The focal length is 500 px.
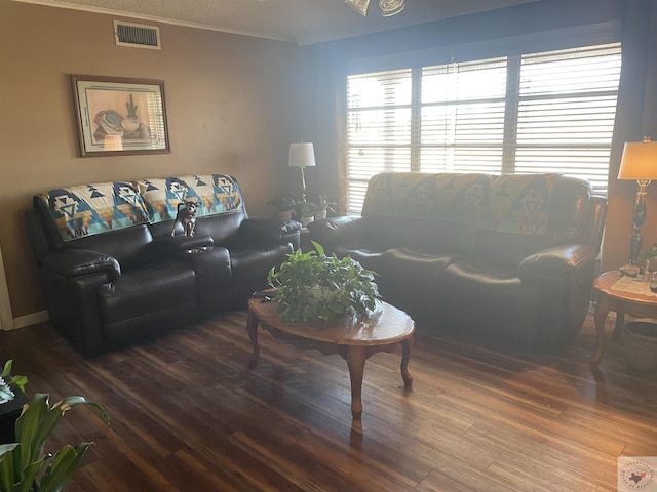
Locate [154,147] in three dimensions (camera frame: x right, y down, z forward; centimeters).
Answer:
(-154, -87, 443)

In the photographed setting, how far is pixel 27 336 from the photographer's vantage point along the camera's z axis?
3641 millimetres

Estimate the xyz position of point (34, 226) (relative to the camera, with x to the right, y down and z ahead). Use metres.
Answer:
(-2.11, -0.14, 3.61)

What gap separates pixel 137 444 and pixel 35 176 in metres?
2.45

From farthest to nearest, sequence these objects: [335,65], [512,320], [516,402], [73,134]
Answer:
[335,65]
[73,134]
[512,320]
[516,402]

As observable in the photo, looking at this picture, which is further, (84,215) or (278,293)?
(84,215)

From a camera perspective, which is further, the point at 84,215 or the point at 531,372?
the point at 84,215

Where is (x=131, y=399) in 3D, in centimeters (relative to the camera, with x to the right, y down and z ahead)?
(-107, 83, 273)

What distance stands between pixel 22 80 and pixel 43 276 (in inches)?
56.2

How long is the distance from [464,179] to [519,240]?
2.26ft

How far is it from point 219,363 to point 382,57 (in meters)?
3.41

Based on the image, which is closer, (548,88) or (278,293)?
(278,293)

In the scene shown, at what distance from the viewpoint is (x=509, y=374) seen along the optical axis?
115 inches

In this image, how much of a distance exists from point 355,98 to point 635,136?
2714 millimetres

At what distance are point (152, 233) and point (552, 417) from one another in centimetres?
312

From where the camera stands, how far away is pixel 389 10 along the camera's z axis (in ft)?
7.62

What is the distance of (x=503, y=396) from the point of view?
268 cm

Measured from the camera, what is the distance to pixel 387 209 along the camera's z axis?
4430 millimetres

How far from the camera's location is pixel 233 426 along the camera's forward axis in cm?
246

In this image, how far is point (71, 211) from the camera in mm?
3611

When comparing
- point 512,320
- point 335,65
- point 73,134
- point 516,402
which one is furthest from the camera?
point 335,65

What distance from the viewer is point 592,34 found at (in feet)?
12.1

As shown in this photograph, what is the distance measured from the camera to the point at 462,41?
438 centimetres
